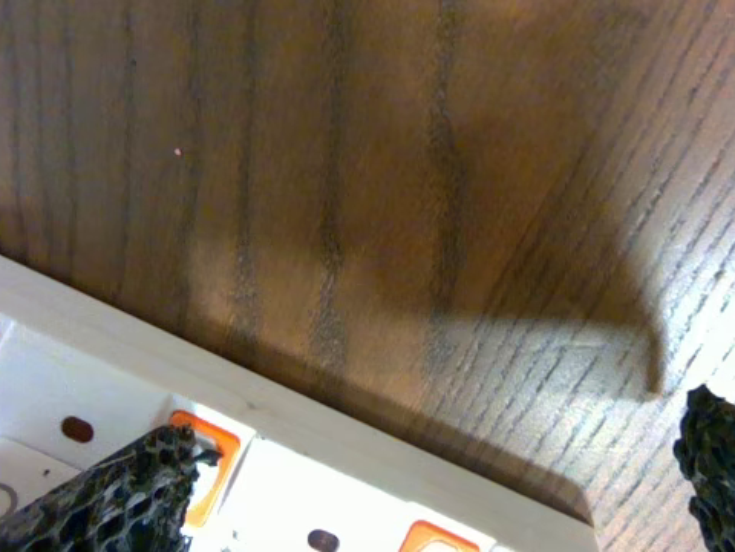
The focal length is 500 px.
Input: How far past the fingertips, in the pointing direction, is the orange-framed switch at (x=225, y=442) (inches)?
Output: About 0.2 inches
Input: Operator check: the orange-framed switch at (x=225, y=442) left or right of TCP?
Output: Left
